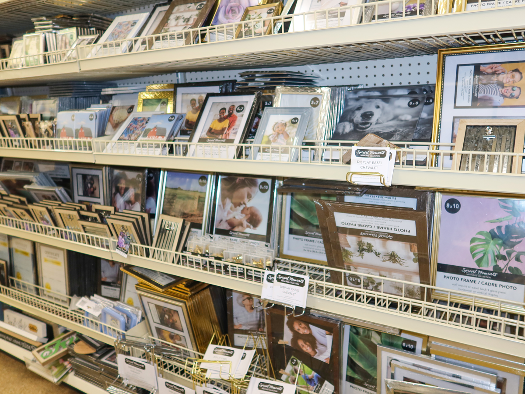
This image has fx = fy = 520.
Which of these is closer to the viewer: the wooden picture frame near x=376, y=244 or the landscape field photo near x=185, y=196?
The wooden picture frame.
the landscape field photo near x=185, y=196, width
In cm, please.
Around 16 centimetres.
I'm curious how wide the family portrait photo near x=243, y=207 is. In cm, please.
Around 18 centimetres.
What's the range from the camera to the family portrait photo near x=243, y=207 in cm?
Around 161 centimetres.
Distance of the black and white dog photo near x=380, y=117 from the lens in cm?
Around 140 centimetres.
